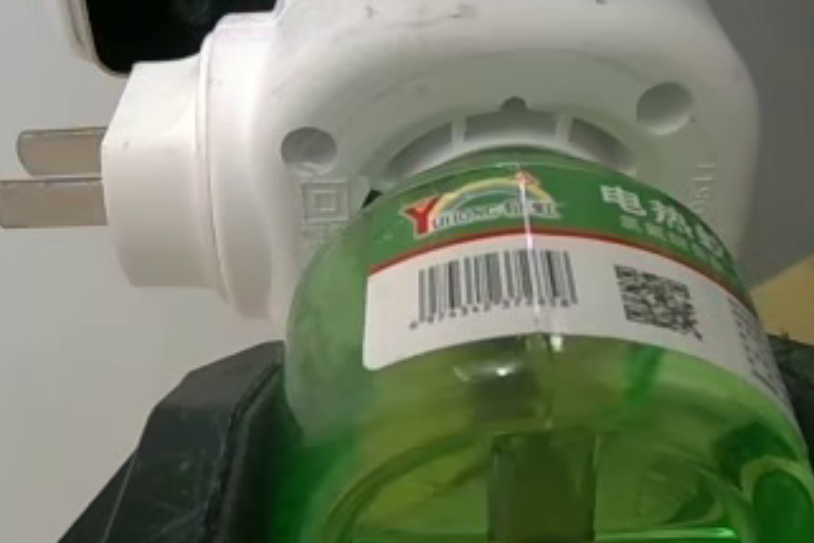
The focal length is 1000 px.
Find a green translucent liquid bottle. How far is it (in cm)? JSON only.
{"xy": [549, 493], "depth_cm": 7.3}
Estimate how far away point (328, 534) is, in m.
0.073
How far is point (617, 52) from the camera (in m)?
0.098
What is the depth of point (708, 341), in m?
0.072
